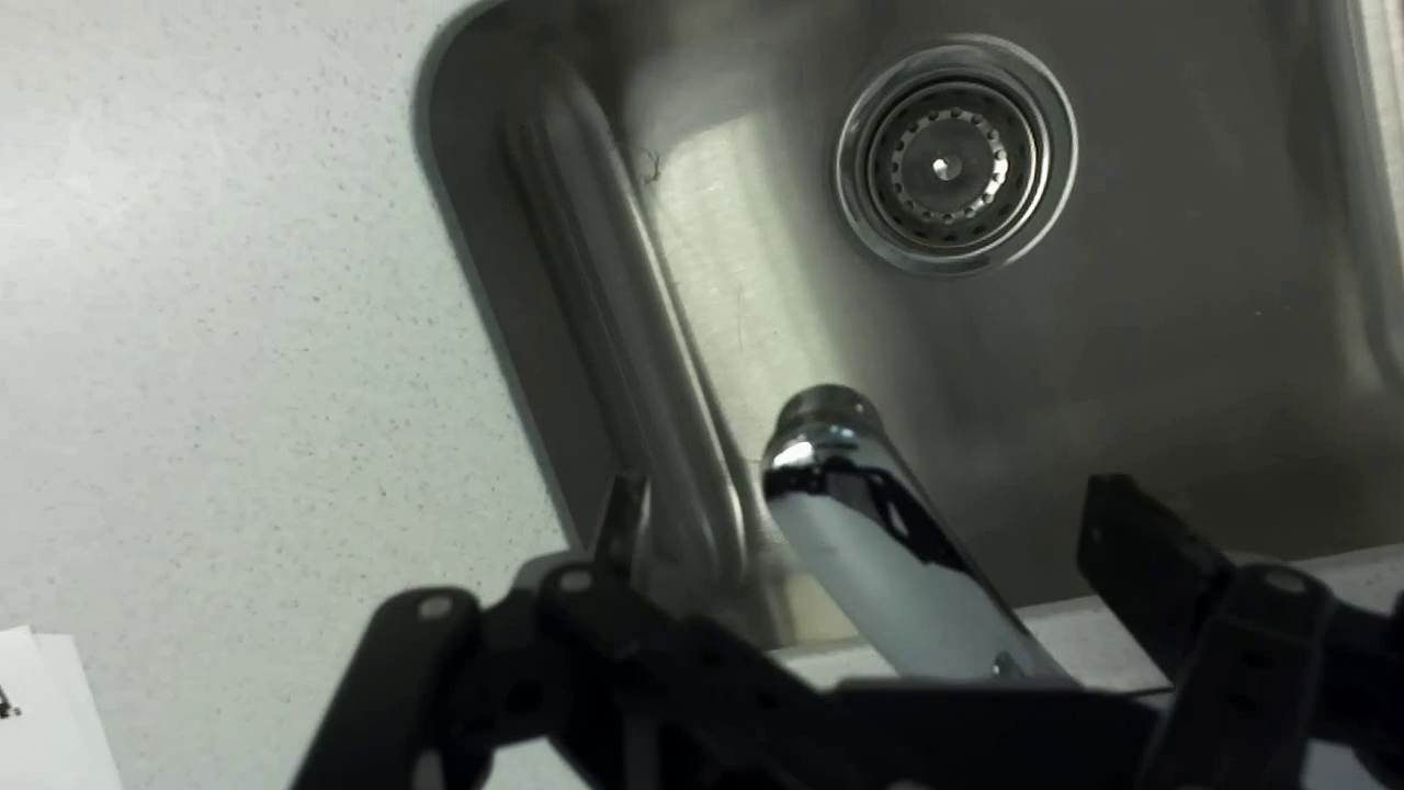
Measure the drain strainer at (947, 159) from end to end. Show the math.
Real size ≈ 11.7 cm
Edges: (839, 188), (1074, 126)
Size in pixels = √((1074 − 839)² + (188 − 126)²) = 243 px
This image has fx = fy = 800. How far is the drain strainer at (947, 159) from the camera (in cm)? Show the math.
Depth = focal length × real size / size in pixels = 800 × 11.7 / 243 = 38.5 cm
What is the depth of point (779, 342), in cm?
44.5
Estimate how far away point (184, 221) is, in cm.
32.4
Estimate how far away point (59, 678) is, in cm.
41.1
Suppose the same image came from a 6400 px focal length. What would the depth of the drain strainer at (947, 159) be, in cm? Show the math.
Depth = focal length × real size / size in pixels = 6400 × 11.7 / 243 = 308.1 cm
